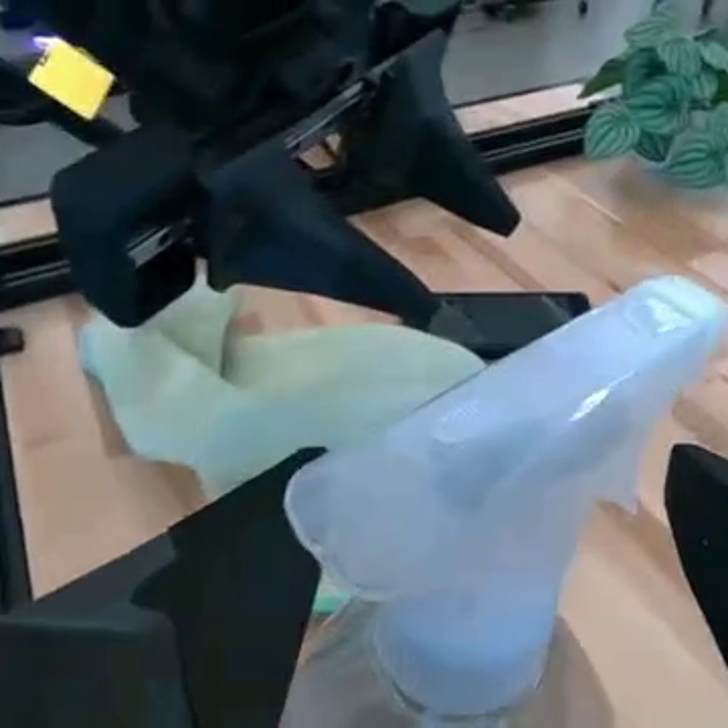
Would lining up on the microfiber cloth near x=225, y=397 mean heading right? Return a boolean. False
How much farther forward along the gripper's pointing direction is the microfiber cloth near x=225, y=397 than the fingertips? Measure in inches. 9.5 inches
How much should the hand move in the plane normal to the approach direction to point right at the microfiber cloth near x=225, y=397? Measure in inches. 5.4 inches left, then 3.6 inches down
